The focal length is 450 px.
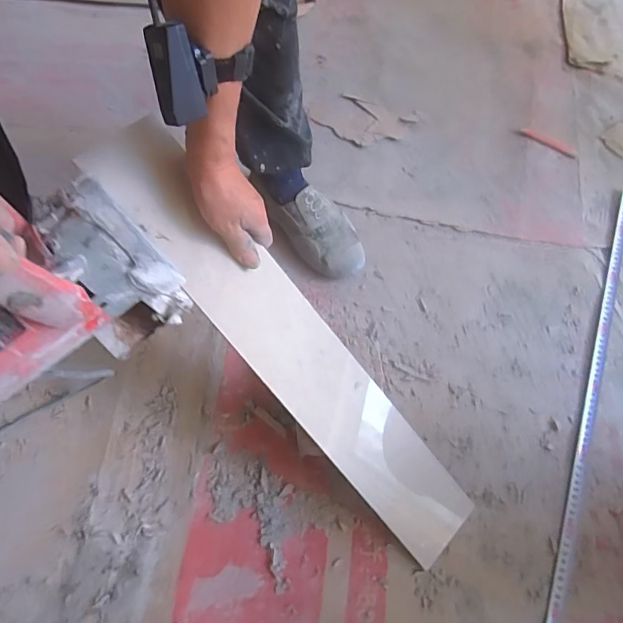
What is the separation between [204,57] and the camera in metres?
0.359

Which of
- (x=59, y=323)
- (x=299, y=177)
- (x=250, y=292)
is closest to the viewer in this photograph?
(x=59, y=323)

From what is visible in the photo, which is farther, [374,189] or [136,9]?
[136,9]

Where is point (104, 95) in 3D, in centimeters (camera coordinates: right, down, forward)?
(-39.1, -40.8, 85.4)

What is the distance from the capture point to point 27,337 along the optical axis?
1.234 ft

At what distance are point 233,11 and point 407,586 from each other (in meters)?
0.608

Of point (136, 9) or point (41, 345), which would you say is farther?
point (136, 9)

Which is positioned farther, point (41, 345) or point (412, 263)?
point (412, 263)

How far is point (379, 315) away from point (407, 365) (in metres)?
0.086

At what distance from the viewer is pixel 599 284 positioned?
70.7cm

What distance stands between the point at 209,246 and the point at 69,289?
16.5 cm

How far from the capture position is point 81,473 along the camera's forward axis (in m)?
0.568

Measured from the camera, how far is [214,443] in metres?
0.589

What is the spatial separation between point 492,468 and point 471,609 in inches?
6.39

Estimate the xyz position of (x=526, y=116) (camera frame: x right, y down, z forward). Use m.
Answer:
(0.395, -0.358, 0.830)

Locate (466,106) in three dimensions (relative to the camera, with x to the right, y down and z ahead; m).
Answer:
(0.288, -0.380, 0.839)

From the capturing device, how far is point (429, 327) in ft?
2.216

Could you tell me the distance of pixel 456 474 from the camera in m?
0.586

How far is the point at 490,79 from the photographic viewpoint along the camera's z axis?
0.878 metres

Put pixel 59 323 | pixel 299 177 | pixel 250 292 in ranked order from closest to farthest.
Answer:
pixel 59 323 < pixel 250 292 < pixel 299 177

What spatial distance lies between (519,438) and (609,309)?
0.257m

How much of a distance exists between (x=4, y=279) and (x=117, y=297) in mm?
100

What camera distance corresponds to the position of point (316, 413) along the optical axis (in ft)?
1.652
